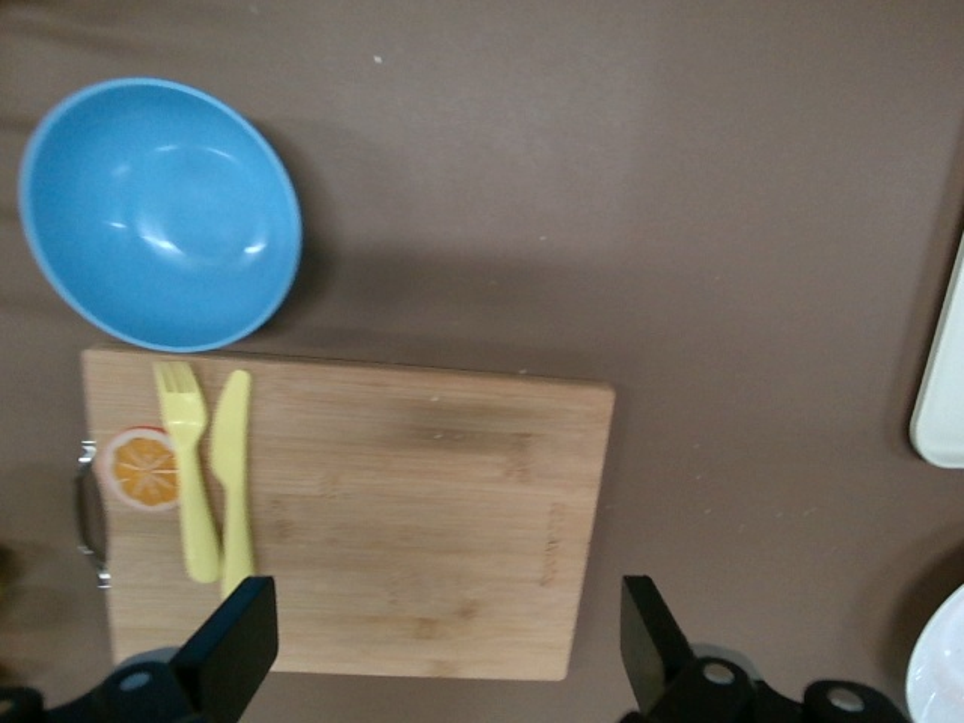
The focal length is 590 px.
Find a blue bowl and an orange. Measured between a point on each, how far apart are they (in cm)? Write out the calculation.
Blue bowl: at (158, 204), depth ≈ 32.4 cm
Orange: at (139, 467), depth ≈ 36.9 cm
Difference in the image plane ≈ 16.0 cm
Depth difference = 36.9 - 32.4 = 4.5 cm
Total distance = √(difference in the image plane² + depth difference²) = √(16.0² + 4.5²) = 16.6 cm
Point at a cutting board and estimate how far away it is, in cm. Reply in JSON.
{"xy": [424, 497], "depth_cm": 39.0}
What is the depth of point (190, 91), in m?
0.28
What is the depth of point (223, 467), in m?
0.37
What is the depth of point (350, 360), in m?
0.37
